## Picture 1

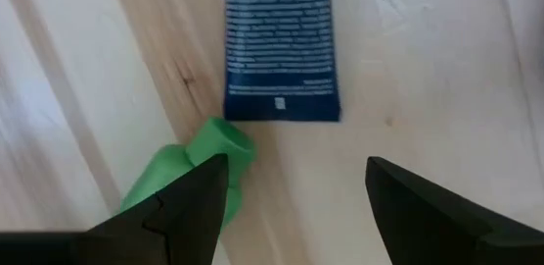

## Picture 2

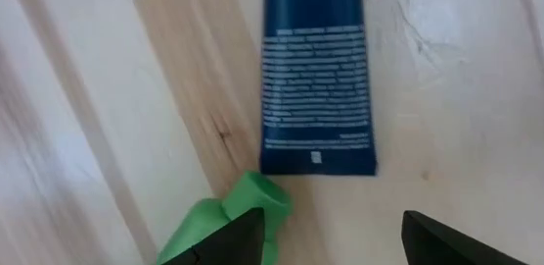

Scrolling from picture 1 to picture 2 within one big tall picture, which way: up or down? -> Up
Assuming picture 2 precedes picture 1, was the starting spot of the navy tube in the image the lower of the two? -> Yes
